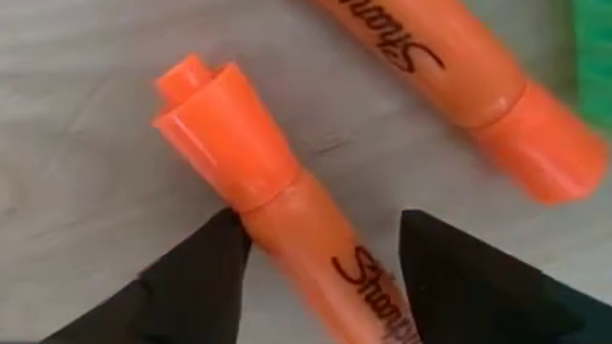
Input: Estimate the true distance between the point at x=290, y=42 and the point at x=268, y=175. Answer in m.
Output: around 0.026 m
Input: Give the range difference of the point at x=294, y=330 relative to the point at x=115, y=56. Answer in m.
Output: around 0.025 m
Input: Please tell me the depth of the point at x=558, y=188 as seen from the camera. Answer in m.
Output: around 0.106 m
Input: What is the depth value of the point at x=16, y=102 in m?
Output: around 0.092 m
Input: Distance of the point at x=383, y=66 from the lens in m?
Output: around 0.103 m
Input: How long would a straight line from the point at x=115, y=56 to the point at x=558, y=188 be in m?
Output: around 0.090 m
Input: Any idea how far the point at x=16, y=102 is from the point at x=294, y=330 in m?
Output: around 0.075 m
